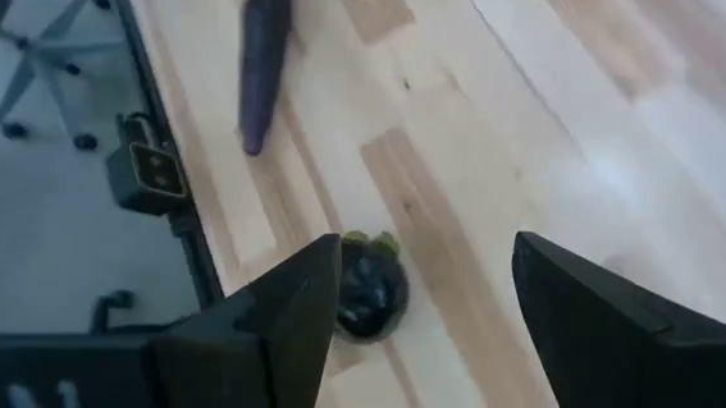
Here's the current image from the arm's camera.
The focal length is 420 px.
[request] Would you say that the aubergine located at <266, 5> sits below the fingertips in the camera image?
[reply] no
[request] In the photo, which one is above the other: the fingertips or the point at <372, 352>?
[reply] the fingertips
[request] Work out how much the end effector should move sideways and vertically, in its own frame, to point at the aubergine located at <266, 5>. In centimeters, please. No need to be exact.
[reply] 11 cm to the left, then 7 cm up
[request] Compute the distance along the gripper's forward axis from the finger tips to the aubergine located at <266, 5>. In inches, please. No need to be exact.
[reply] 10 in
